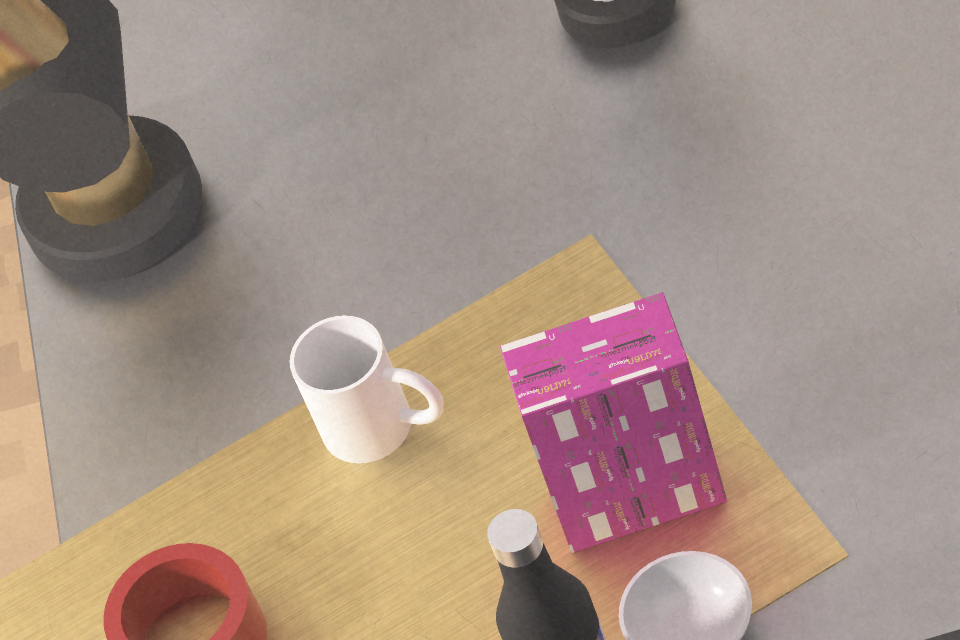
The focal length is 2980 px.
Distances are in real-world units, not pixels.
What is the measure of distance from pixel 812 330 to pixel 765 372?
0.05 m

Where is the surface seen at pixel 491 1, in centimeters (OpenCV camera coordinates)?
(0.9, -24.9, 233.3)

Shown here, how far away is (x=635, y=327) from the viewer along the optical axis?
6.240 feet

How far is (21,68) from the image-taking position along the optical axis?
2.10 metres

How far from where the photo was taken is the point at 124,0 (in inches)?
95.38

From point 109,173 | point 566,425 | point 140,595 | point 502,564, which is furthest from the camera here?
point 109,173

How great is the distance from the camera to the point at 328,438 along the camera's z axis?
2.08m

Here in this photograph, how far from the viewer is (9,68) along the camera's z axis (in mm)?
2097

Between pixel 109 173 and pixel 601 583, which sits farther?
pixel 109 173

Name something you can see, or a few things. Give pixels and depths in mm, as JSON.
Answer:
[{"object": "box", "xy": [615, 422], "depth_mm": 1909}]

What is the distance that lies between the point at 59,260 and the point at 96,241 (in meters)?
0.03

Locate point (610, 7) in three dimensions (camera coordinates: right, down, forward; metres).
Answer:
(0.099, -0.236, 2.253)

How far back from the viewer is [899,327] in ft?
6.77

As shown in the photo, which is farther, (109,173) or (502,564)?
(109,173)

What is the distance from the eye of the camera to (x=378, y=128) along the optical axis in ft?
7.48

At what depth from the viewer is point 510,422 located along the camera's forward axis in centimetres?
208.5

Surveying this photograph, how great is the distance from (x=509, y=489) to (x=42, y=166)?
418 millimetres

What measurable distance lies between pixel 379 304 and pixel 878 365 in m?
0.37
